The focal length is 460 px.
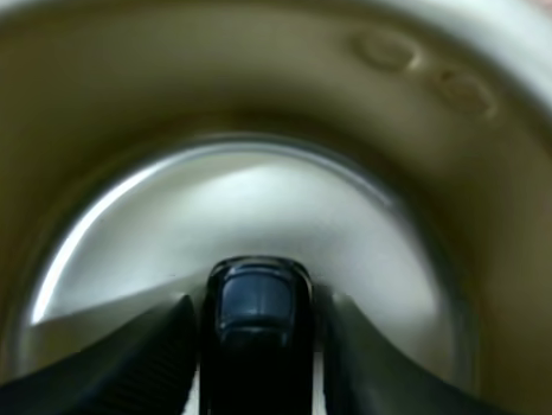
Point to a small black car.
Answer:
(255, 313)

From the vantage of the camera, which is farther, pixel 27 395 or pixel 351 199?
pixel 351 199

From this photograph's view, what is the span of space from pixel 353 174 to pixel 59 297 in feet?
0.291

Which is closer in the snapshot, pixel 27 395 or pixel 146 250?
pixel 27 395

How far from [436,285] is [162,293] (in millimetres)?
76

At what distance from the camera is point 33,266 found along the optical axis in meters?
0.131

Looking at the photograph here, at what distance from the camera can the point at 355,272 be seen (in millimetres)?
129

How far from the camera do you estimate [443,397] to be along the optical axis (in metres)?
0.065

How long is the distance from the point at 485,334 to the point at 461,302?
0.010m

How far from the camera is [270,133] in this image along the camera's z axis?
0.422 ft

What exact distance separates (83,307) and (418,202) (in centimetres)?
9.7

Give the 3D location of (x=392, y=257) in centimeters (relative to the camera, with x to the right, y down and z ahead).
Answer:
(3.3, 1.4, 12.8)

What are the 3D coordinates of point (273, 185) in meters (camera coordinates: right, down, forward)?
(-0.001, -0.006, 0.131)

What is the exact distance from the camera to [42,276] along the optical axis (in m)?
0.133

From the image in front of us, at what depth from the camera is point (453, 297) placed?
124mm

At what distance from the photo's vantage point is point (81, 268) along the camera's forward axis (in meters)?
0.133

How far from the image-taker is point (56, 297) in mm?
133
